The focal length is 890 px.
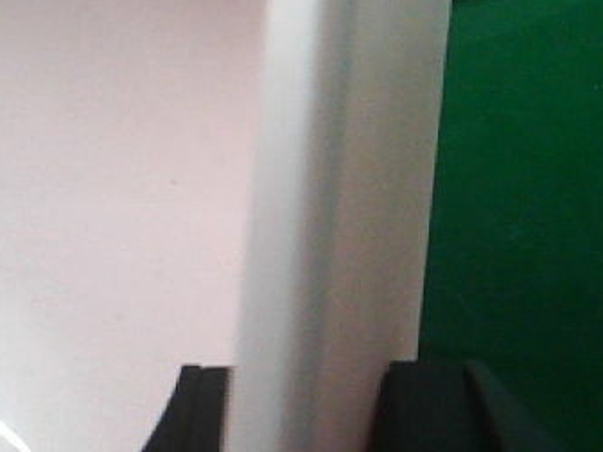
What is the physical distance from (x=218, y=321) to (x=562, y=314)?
7.87 inches

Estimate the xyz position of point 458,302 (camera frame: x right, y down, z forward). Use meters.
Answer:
(0.069, 0.034, 0.391)

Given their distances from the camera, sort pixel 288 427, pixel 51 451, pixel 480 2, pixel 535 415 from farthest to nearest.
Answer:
pixel 480 2, pixel 535 415, pixel 51 451, pixel 288 427

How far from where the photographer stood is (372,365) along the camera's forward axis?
0.345 ft

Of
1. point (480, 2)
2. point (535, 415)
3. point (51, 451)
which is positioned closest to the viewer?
point (51, 451)

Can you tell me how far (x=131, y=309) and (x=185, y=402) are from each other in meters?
0.128

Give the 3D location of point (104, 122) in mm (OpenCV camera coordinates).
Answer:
(-49, -26, 225)

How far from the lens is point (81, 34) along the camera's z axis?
228 mm

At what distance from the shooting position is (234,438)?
7.6cm

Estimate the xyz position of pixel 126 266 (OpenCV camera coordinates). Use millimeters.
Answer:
(-43, 10, 222)

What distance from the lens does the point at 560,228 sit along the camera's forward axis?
0.392 metres

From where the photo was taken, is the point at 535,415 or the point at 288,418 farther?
the point at 535,415

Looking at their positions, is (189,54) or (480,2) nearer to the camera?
(189,54)

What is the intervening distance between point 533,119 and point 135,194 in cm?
24.5

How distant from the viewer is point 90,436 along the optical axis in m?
0.218

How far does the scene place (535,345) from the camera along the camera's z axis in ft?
1.238

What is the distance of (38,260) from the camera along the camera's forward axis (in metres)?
0.220

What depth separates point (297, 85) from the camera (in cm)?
8.0

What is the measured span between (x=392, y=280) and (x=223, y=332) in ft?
0.348

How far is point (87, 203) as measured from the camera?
0.727 ft

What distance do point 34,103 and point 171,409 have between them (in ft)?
0.474
